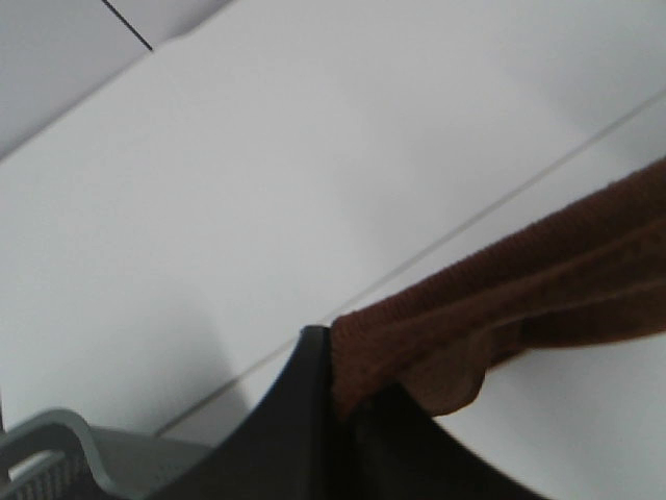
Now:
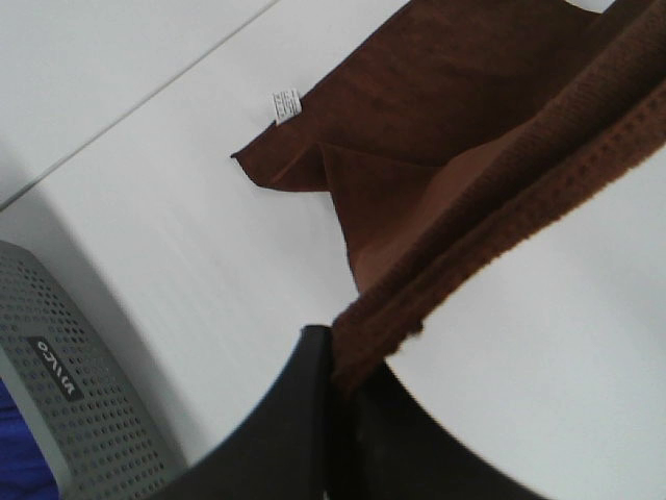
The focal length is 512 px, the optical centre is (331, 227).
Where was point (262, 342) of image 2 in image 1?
out of view
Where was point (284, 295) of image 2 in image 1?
out of view
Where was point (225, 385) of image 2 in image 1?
out of view
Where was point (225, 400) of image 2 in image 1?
out of view
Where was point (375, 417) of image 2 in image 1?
on the gripper
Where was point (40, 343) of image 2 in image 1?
out of view
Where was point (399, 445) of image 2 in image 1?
on the gripper
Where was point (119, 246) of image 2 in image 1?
hidden
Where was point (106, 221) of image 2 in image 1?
hidden
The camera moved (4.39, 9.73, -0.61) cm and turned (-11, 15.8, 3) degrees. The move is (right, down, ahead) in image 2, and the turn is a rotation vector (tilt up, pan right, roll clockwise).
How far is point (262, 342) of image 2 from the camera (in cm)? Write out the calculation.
Match in image 1: out of view, so can't triangulate
Depth ~ 46.1 cm
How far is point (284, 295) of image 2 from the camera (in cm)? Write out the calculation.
Match in image 1: out of view, so can't triangulate
Depth ~ 46.7 cm
